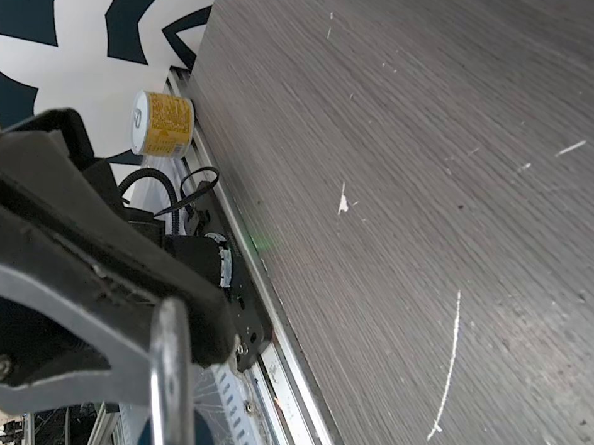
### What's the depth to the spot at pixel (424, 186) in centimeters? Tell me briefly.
It's roughly 27.0 cm from the lens.

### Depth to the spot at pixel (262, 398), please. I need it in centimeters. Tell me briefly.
Maybe 37.3 cm.

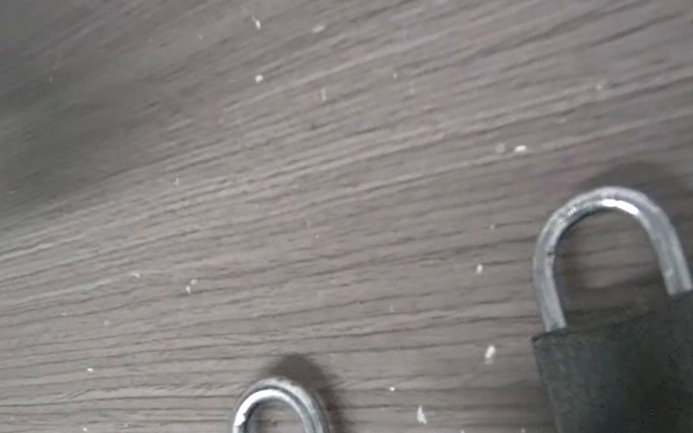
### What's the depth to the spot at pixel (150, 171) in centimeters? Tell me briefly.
It's roughly 19.4 cm from the lens.

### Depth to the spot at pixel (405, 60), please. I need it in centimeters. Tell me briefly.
Maybe 15.0 cm.

